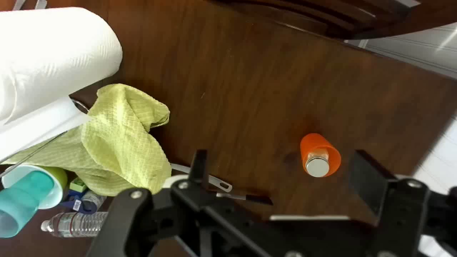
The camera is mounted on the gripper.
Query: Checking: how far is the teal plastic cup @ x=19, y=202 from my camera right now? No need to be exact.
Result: 566 mm.
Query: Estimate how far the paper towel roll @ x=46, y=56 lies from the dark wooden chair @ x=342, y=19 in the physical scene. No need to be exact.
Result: 599 mm.
